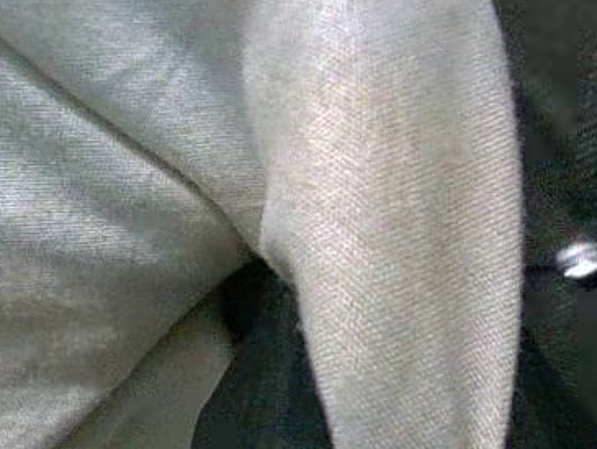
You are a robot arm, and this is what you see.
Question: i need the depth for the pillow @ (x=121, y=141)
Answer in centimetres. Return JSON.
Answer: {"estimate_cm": 7.8}

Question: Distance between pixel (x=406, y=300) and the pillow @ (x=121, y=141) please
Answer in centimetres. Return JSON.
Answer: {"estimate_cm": 4.0}

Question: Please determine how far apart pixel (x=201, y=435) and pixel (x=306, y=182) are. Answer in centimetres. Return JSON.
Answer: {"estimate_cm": 2.5}

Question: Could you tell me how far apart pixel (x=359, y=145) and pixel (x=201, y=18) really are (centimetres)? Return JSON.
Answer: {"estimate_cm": 2.4}

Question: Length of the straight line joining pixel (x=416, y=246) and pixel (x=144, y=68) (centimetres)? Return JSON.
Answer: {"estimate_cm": 3.6}

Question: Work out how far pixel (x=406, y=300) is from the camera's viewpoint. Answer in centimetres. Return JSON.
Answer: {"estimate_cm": 5.8}

